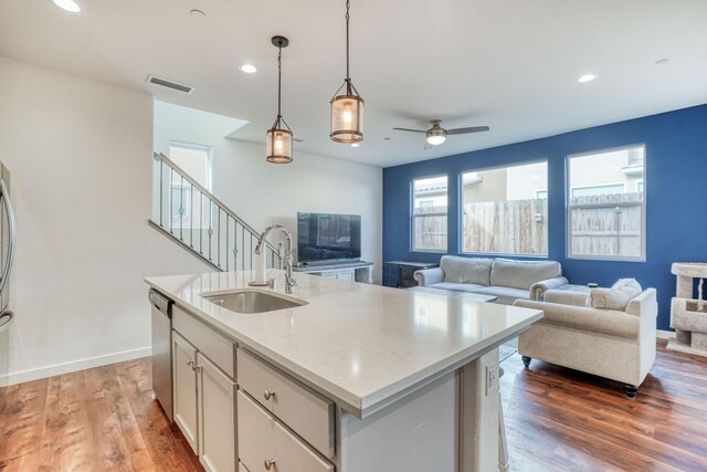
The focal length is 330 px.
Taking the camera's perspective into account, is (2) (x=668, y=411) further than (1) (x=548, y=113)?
No

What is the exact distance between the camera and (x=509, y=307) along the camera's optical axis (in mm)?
1593

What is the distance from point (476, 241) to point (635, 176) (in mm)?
2443

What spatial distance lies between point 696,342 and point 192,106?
6101 millimetres

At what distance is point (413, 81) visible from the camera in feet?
10.6

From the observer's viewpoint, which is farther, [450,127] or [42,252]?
[450,127]

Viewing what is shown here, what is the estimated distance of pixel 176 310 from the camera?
2.00 meters

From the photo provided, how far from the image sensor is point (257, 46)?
103 inches

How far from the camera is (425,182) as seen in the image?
275 inches

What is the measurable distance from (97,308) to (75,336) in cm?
29

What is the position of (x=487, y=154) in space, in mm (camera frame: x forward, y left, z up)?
(5875, -2362, 1439)

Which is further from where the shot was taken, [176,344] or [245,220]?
[245,220]

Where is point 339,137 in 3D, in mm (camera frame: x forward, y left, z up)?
(1817, 75, 535)

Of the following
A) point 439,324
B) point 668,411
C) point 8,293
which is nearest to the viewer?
point 439,324

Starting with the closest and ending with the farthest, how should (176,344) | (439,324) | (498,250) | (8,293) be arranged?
(439,324), (176,344), (8,293), (498,250)

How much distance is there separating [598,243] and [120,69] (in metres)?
6.02

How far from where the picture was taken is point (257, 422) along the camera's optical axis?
1.20m

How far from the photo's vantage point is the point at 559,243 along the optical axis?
5.05 meters

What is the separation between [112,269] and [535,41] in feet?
14.0

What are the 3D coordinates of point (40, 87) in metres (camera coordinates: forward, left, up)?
(2.99, 2.81, 1.33)

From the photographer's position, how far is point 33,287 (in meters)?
2.97

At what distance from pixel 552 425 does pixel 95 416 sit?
10.3ft

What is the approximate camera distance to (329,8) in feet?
7.09
